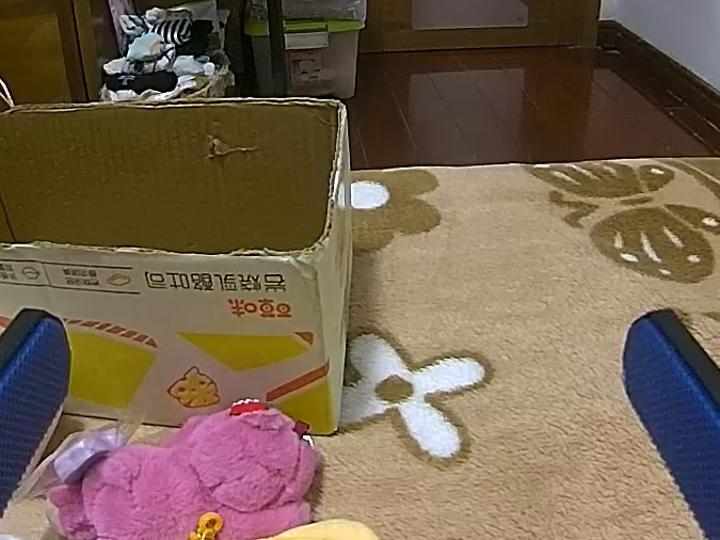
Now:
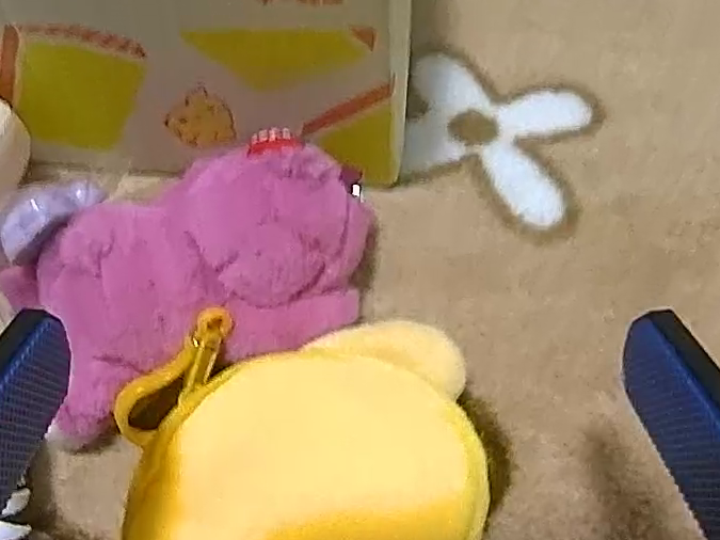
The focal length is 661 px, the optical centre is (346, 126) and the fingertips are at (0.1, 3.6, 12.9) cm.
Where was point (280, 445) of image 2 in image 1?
out of view
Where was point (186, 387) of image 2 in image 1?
out of view
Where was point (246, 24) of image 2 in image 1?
[226, 329]
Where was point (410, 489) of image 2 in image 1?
out of view
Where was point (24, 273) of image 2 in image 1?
[69, 489]
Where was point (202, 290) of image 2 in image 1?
[201, 502]
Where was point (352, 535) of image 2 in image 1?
out of view
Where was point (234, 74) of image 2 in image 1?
[217, 360]
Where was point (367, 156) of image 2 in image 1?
[312, 415]
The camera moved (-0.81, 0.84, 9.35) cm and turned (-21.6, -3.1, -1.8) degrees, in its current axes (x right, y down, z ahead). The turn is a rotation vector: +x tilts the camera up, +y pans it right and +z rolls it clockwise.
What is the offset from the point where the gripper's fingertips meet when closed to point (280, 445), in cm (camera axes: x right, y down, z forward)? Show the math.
Same point in image 1: out of view, so can't triangulate
Depth ~ 13.0 cm
Right of the camera ~ -1.4 cm
Down from the camera ~ 6.9 cm
From the fingertips = (right, down, depth) - fingertips = (-1.4, 6.9, 13.0) - (0.1, 3.6, 12.9) = (-1.5, 3.3, 0.1) cm
Would the fingertips close on that exact spot? no
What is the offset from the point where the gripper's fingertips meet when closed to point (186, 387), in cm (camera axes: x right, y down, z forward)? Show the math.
Same point in image 1: out of view, so can't triangulate
Depth ~ 15.6 cm
Right of the camera ~ -4.1 cm
Down from the camera ~ 6.7 cm
From the fingertips = (right, down, depth) - fingertips = (-4.1, 6.7, 15.6) - (0.1, 3.6, 12.9) = (-4.2, 3.1, 2.7) cm
Would the fingertips close on that exact spot? no
